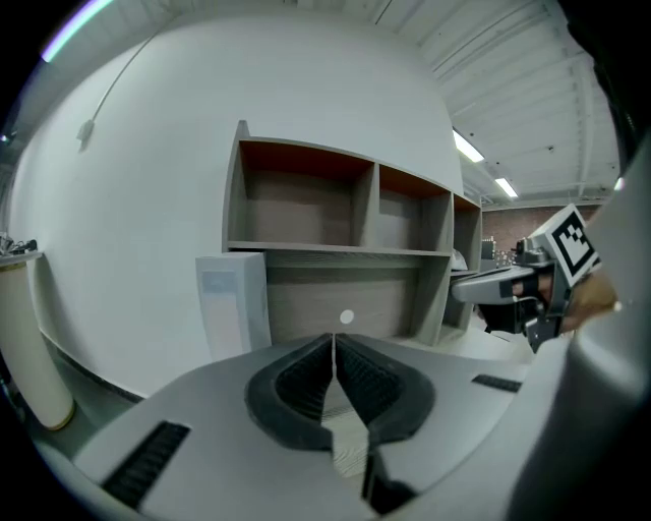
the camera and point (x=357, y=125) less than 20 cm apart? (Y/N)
N.
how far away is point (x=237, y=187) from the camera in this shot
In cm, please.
28.0 cm.
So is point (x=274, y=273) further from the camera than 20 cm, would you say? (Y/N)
Y.
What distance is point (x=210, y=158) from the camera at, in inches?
12.7 in.
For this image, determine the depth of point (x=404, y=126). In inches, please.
19.0 in.
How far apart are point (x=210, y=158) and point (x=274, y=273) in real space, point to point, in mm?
384 mm.
